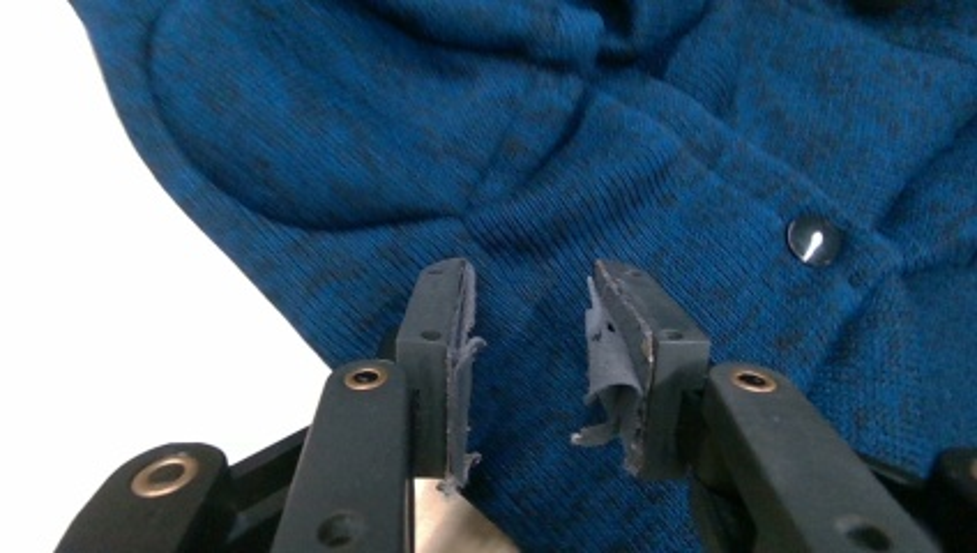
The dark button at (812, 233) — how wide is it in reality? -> ~1.0 centimetres.
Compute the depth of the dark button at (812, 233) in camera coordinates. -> ~10.1 centimetres.
